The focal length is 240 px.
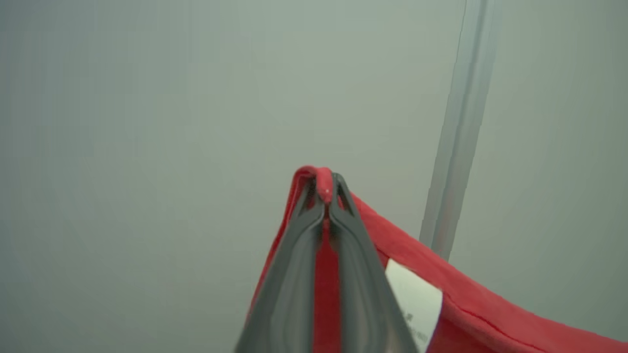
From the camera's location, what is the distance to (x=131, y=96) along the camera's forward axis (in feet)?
1.12

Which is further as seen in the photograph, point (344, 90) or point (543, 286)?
point (543, 286)

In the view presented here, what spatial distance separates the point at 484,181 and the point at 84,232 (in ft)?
2.24

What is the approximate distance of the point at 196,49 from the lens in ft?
1.11

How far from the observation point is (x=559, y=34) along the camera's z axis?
0.41m

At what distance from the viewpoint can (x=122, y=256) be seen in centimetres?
37.3

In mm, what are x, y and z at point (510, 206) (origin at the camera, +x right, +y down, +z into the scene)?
(376, 71, 447)

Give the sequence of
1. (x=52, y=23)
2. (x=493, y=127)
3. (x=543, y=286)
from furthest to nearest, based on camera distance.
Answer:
1. (x=543, y=286)
2. (x=493, y=127)
3. (x=52, y=23)

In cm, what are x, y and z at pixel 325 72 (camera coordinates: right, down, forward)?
(1.8, -14.8, 36.4)

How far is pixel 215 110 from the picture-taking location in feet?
1.17

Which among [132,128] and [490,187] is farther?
[490,187]

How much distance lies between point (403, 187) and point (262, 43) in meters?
0.32

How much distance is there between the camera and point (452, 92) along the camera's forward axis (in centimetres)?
39.4

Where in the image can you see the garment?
[491, 321]

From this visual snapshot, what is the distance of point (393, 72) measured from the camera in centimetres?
37.7

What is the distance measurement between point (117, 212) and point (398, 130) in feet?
1.52

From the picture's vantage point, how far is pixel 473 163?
423 millimetres

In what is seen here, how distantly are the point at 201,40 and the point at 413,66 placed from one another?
0.32 m
